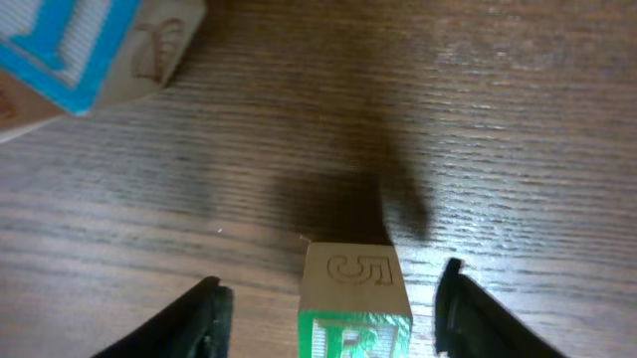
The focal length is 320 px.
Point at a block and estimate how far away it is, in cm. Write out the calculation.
Pixel: (354, 311)
Edges: (301, 300), (407, 300)
Apparent size = 407 − 301 = 106 px
Actual size ≈ 3.0 cm
Depth = focal length × actual size / apparent size = 320 × 3.0 / 106 = 9.1 cm
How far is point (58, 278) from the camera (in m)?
0.130
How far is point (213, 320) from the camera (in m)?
0.082
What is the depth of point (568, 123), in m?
0.091
